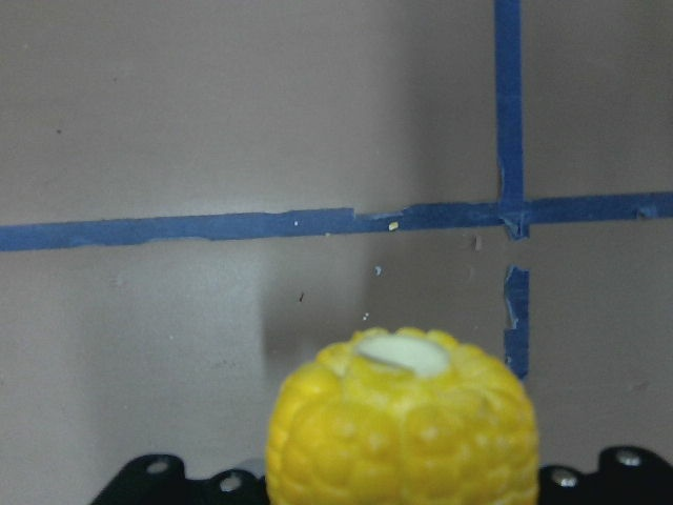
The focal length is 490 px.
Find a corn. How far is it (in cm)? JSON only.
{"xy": [407, 416], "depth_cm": 9.9}
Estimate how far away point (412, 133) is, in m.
0.188
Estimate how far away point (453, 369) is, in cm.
11.5
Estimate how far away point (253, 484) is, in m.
0.110
